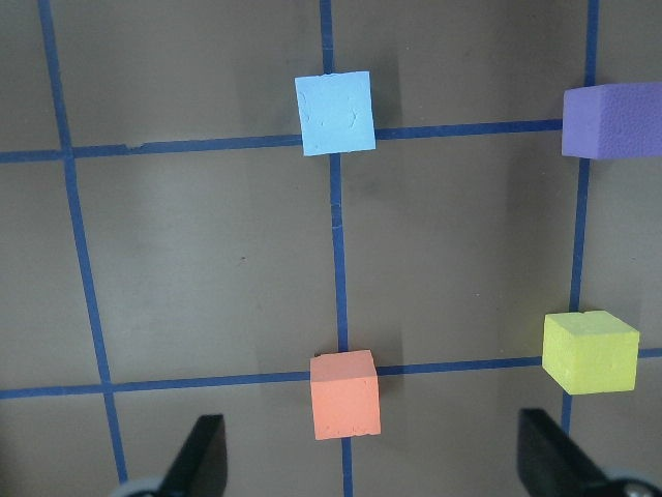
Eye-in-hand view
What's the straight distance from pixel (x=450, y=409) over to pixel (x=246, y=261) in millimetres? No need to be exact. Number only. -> 265
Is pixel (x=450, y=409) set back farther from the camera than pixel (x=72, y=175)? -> Yes
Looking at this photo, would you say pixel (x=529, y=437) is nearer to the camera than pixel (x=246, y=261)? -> Yes
